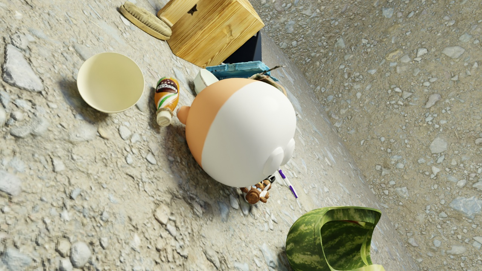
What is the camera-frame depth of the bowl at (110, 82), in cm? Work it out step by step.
Edge pixels: (76, 82), (144, 82)
Actual span across the view ≈ 13.2 cm
Apparent span = 144 − 76 = 68 px
Focal length ≈ 350 px
Distance from the camera = focal length × actual span / apparent span = 350 × 13.2 / 68 = 67.9 cm
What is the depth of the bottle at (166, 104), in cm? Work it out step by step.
Edge pixels: (168, 77), (164, 126)
Actual span across the view ≈ 12.1 cm
Apparent span = √((168 − 164)² + (126 − 77)²) = 49 px
Distance from the camera = focal length × actual span / apparent span = 350 × 12.1 / 49 = 86.4 cm
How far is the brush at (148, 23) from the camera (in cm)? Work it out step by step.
Edge pixels: (121, 5), (170, 36)
Actual span across the view ≈ 18.1 cm
Apparent span = √((170 − 121)² + (36 − 5)²) = 58 px
Distance from the camera = focal length × actual span / apparent span = 350 × 18.1 / 58 = 109.2 cm
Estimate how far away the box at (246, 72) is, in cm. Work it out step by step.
Edge pixels: (205, 68), (278, 81)
Actual span across the view ≈ 27.3 cm
Apparent span = √((278 − 205)² + (81 − 68)²) = 74 px
Distance from the camera = focal length × actual span / apparent span = 350 × 27.3 / 74 = 129.1 cm
